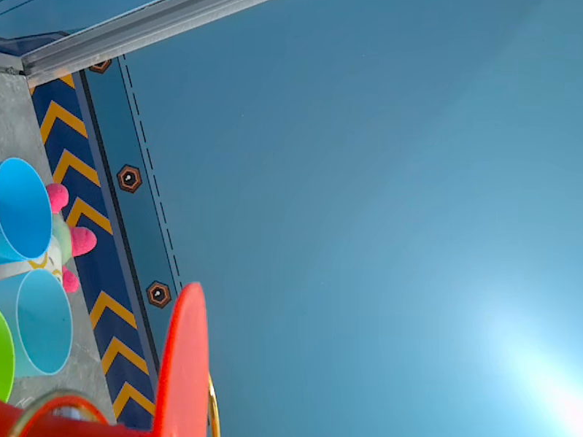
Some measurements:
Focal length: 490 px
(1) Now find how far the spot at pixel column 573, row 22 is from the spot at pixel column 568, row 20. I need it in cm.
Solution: Approximately 0.7 centimeters.
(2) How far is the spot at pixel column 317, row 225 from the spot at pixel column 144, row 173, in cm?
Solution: About 29.3 centimeters apart.
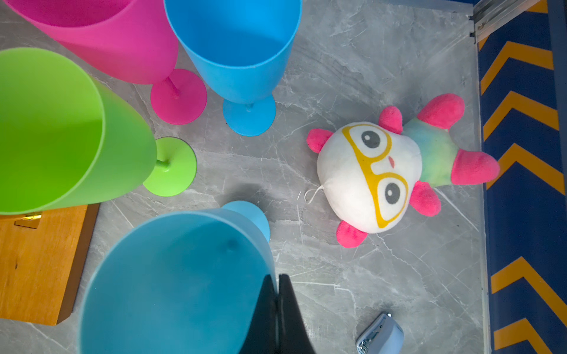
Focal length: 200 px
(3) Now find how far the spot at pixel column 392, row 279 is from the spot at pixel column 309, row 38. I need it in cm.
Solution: Approximately 35.2 centimeters.
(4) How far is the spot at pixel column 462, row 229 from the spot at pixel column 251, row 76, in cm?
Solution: About 36.6 centimeters apart.
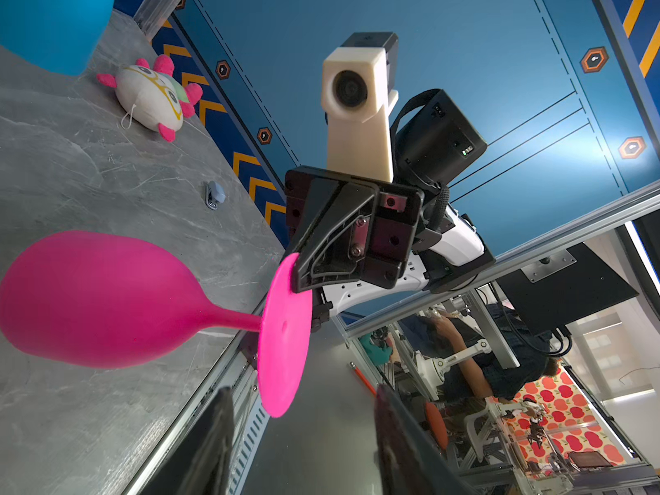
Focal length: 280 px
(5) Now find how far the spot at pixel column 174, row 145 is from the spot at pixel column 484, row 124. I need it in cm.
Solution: Approximately 70.7 centimeters.
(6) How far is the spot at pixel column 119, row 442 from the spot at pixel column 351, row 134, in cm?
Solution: About 37.2 centimeters apart.
